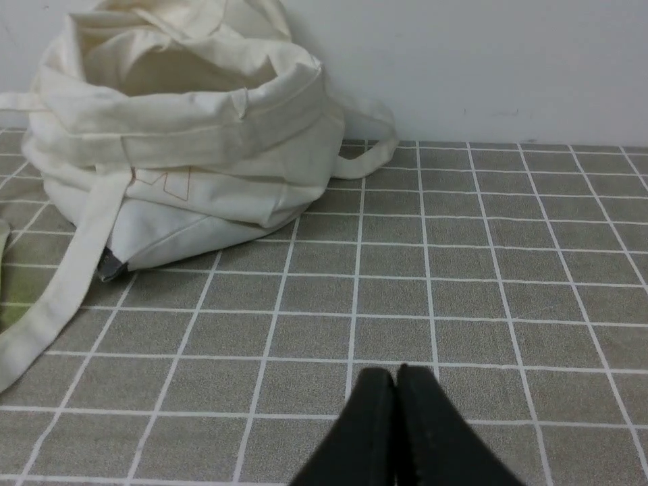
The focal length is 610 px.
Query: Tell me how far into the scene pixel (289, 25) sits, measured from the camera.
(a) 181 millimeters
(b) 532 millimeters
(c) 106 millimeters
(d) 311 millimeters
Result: b
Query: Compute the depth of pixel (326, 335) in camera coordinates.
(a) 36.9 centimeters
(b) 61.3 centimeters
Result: a
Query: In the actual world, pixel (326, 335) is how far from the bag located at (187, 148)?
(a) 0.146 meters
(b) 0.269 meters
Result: a
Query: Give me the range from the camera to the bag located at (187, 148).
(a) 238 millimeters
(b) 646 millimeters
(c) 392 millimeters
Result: c
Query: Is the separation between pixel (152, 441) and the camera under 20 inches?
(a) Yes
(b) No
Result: a
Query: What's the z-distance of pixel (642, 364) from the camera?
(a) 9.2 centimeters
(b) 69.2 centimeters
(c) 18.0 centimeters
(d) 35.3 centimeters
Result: d
